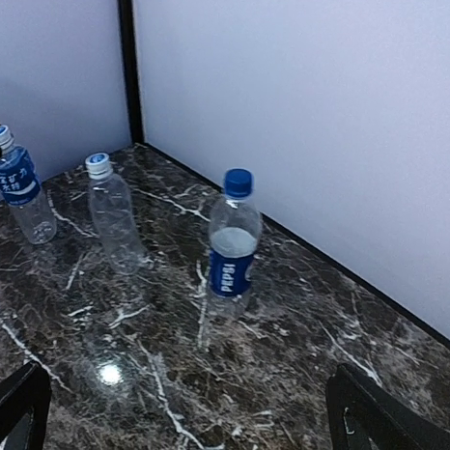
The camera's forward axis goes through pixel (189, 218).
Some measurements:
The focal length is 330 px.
[request] Assuming camera axes x right, y up, z forward, what's the position vector of the label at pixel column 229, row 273 with respect to the gripper fingertips, in inches?
[reply] (1.9, -0.6, 12.0)
[request] Measured from the camera, what are the coordinates of the blue-labelled bottle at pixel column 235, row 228 along x right, y up, z forward? Please use inches.
[reply] (2.0, -0.4, 14.1)
